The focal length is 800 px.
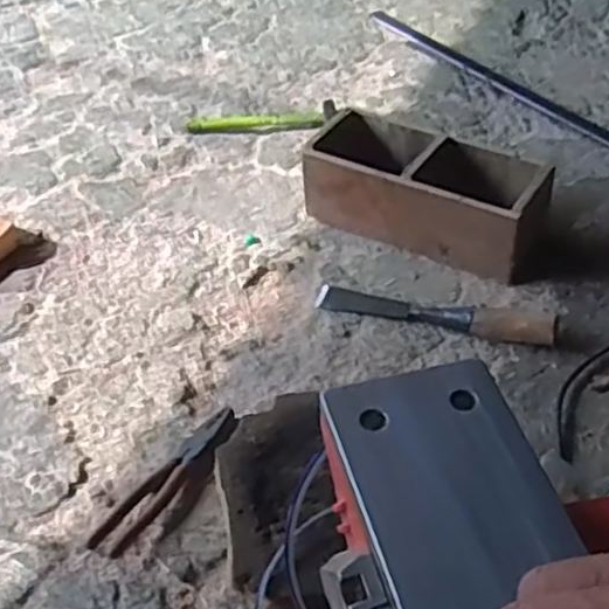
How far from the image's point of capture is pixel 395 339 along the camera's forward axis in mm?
927

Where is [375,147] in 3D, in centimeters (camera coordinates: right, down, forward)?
(9.6, -20.2, 108.2)

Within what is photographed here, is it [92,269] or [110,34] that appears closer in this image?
[92,269]

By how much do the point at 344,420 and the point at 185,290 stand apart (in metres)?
0.72

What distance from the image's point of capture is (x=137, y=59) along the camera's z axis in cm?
146.7

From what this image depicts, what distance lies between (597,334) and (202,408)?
0.46m

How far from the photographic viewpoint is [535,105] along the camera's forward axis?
126.8cm

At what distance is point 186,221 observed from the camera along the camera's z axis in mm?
1138

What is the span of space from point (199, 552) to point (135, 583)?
0.207ft

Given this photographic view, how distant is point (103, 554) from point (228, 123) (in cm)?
78.2

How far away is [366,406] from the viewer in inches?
12.96

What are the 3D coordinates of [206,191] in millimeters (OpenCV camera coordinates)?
(-138, -158, 1189)

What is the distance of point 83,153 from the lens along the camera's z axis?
1254mm

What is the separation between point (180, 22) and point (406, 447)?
4.582 ft

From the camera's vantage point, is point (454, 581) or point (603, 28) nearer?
point (454, 581)

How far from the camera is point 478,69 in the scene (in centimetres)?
135.1

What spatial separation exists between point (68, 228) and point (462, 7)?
0.88m

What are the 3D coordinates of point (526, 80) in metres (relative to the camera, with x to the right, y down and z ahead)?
(0.370, -0.367, 1.359)

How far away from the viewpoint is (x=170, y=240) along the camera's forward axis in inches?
43.68

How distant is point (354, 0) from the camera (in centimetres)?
162.4

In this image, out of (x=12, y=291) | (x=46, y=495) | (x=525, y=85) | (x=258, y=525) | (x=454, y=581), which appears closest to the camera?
(x=454, y=581)

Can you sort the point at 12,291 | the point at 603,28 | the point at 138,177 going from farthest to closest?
the point at 603,28, the point at 138,177, the point at 12,291

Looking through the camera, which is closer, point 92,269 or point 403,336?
point 403,336
